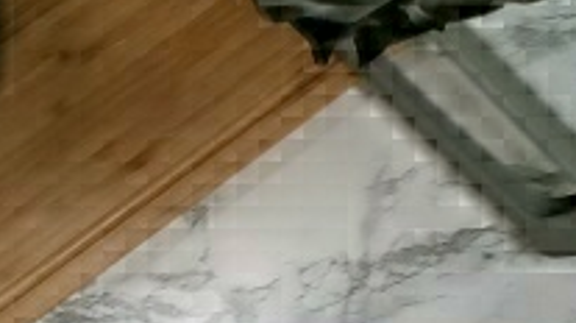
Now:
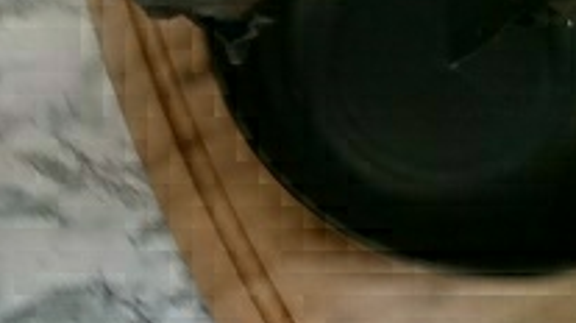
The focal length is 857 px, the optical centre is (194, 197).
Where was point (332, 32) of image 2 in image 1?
out of view
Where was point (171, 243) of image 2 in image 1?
out of view
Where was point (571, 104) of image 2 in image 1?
out of view
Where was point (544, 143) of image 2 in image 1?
out of view
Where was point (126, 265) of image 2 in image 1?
out of view
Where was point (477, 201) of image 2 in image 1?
out of view
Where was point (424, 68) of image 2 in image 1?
out of view
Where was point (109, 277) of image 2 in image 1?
out of view
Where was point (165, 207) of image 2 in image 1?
out of view
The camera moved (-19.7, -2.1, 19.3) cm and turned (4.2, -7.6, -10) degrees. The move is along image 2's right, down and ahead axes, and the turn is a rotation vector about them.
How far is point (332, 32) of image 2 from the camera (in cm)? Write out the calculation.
Same point in image 1: out of view, so can't triangulate
Estimated depth ≈ 31.6 cm
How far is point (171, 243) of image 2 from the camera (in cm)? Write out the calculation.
Same point in image 1: out of view, so can't triangulate
Estimated depth ≈ 33.3 cm
